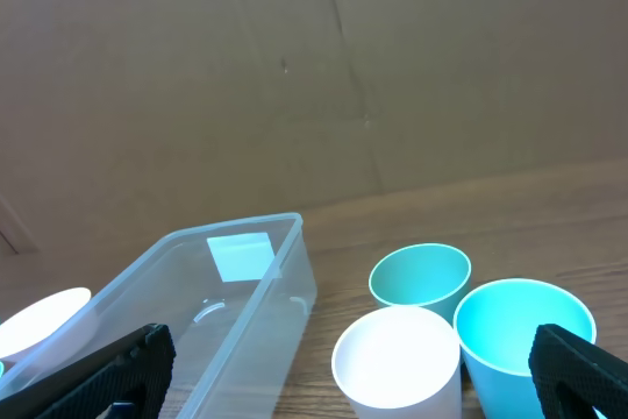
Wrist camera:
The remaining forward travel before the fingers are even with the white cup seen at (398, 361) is 9.9 cm.
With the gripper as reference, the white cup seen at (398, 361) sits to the right.
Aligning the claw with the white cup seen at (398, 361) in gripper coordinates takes 3.1 cm to the right and 11.0 cm down.
